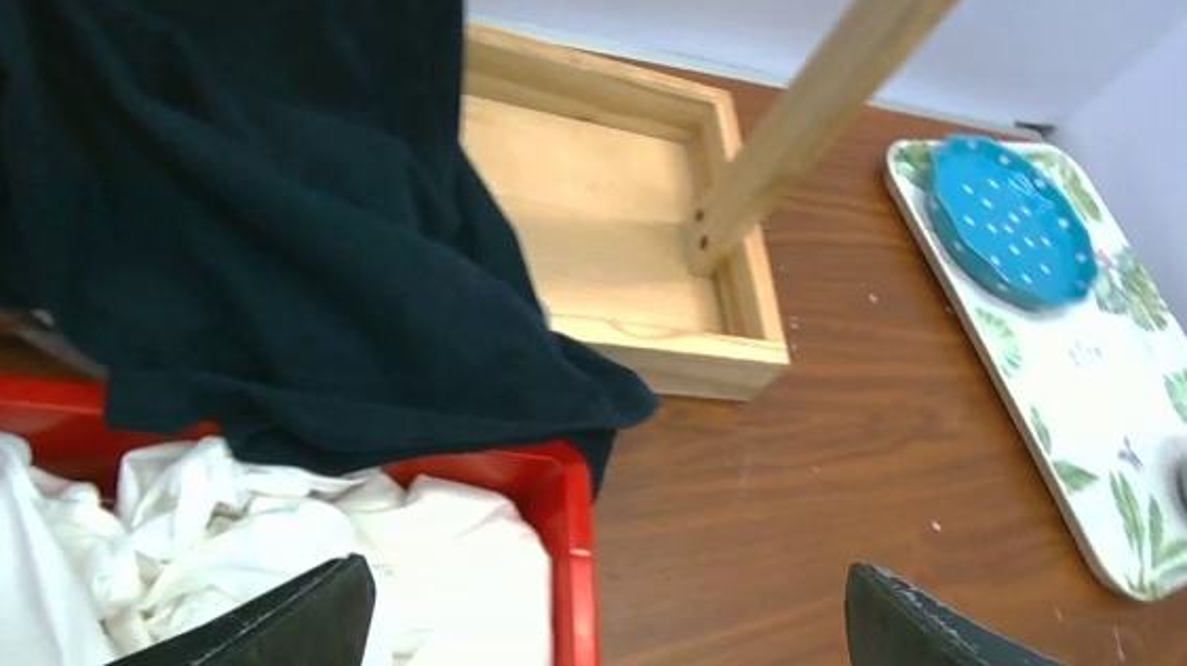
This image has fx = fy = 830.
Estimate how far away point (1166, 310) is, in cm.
84.8
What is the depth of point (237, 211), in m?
0.28
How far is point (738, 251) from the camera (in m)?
0.57
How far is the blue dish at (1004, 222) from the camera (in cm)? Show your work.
True span ≈ 19.3 cm
Edges: (934, 153), (1081, 299)
Span in the image = sqrt((1081 - 934)^2 + (299 - 153)^2) = 207 px
Depth = focal length * true span / span in the image = 830 * 19.3 / 207 = 77.4 cm
